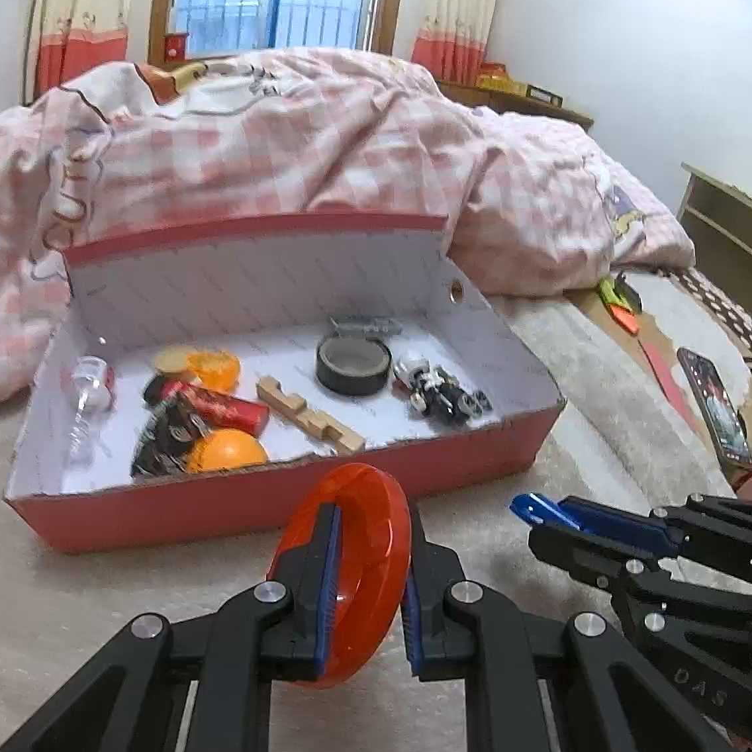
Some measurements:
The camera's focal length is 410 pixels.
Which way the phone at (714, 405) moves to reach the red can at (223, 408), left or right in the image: left.
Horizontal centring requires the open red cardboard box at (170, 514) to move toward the right.
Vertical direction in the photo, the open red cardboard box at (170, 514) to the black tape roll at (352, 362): up.
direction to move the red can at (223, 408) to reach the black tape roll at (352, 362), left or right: right
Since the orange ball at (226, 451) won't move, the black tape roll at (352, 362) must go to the left in the image to meet it.
